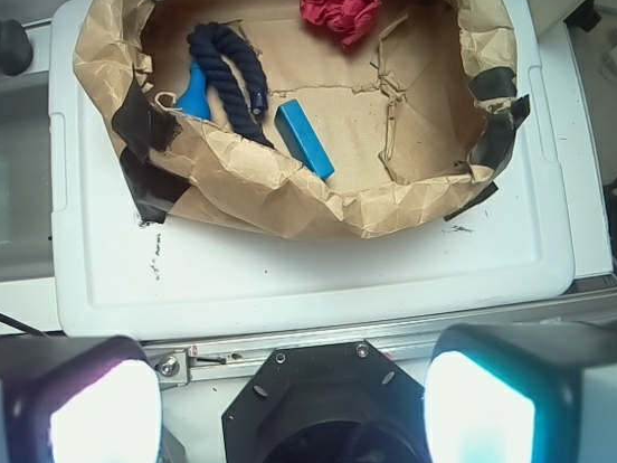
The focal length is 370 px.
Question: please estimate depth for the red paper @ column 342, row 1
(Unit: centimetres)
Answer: I'd estimate 27.4 cm.

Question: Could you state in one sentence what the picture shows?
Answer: The picture shows a view from above of a brown paper container holding a few red and blue objects on a white surface, with parts of a robotic gripper in the foreground.

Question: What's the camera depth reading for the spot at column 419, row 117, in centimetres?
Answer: 30.3 cm, roughly.

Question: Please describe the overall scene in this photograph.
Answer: An open brown paper container, patched with black tape, rests on a white plastic surface and holds several items, including a dark blue rope, a blue rectangular block and a crumpled red item. Two dark gripper fingers with brightly glowing faces appear in the lower corners. A black fixture and a metal rail are visible between them along the bottom.

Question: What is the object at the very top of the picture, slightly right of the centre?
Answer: A crumpled piece of red material.

